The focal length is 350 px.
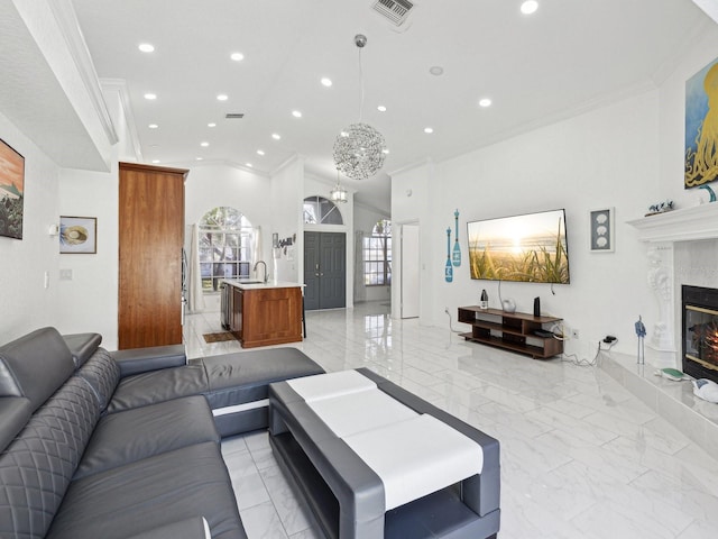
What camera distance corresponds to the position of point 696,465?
216cm

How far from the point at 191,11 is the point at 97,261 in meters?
2.76

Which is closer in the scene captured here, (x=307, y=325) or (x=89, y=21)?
(x=89, y=21)

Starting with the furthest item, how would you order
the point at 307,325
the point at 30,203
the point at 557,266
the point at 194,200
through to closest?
1. the point at 194,200
2. the point at 307,325
3. the point at 557,266
4. the point at 30,203

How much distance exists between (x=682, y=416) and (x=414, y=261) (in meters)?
5.70

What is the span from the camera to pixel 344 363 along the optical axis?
443cm

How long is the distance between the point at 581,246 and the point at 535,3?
2777 mm

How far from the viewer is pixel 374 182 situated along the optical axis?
8.95 meters

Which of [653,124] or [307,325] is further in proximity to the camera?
[307,325]

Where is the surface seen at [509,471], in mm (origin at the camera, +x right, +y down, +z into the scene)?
(913, 1218, 2133)

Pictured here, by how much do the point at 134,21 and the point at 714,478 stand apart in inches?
220

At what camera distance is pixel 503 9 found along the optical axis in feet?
10.0

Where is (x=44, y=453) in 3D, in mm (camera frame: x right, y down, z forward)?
(-1153, 672, 1292)

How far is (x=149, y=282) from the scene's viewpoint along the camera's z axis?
4.21 metres

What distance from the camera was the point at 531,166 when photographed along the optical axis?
5039mm

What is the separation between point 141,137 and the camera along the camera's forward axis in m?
6.52

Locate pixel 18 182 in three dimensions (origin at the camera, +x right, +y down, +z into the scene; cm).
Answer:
(-236, -60, 244)

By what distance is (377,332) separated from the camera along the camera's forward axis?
6.33 meters

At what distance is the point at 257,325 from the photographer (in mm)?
5363

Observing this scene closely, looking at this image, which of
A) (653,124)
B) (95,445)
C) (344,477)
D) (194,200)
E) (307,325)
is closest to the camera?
(344,477)

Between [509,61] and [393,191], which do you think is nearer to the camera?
[509,61]

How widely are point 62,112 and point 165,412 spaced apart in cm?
200

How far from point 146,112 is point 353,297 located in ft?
23.0
